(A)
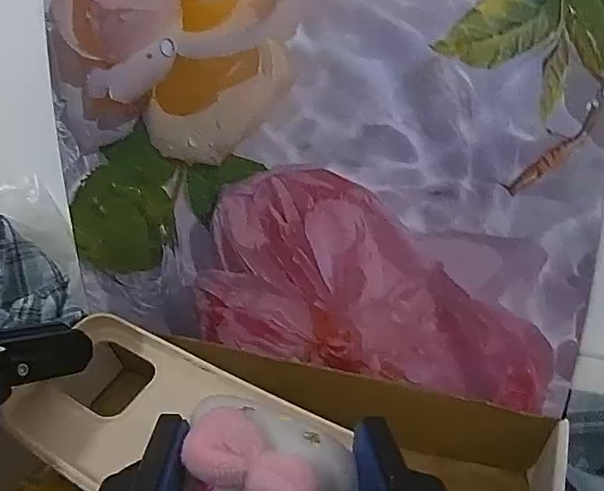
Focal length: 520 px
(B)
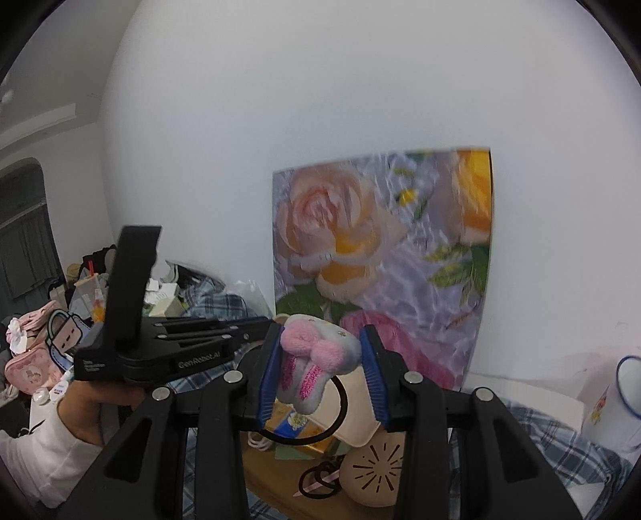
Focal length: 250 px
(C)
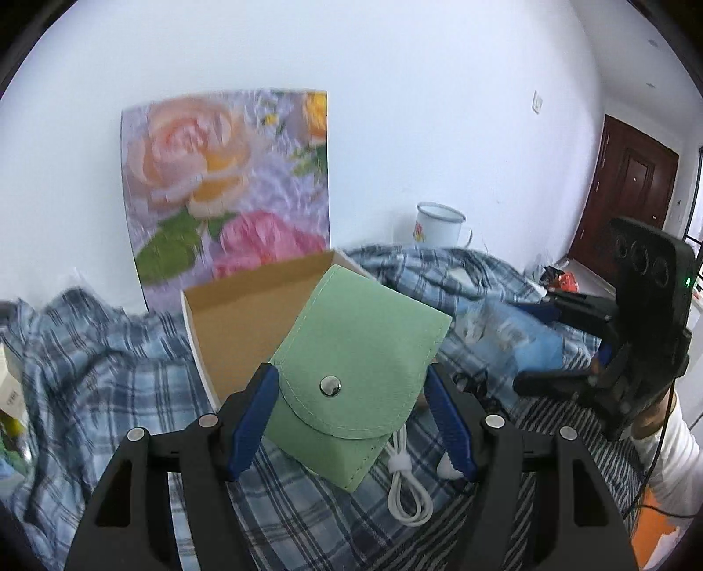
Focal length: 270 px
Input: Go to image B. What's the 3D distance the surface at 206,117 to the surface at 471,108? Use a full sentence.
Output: Measured point to point, the surface at 206,117 and the surface at 471,108 are 498 millimetres apart.
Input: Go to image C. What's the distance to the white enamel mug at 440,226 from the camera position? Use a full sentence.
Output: The distance from the camera to the white enamel mug at 440,226 is 500 millimetres.
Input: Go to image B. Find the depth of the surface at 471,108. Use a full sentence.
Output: The camera's distance to the surface at 471,108 comes out to 182 millimetres.
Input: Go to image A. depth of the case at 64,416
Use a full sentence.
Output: The camera is separated from the case at 64,416 by 182 millimetres.
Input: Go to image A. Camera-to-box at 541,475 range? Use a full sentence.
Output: The distance from the camera to the box at 541,475 is 164 millimetres.
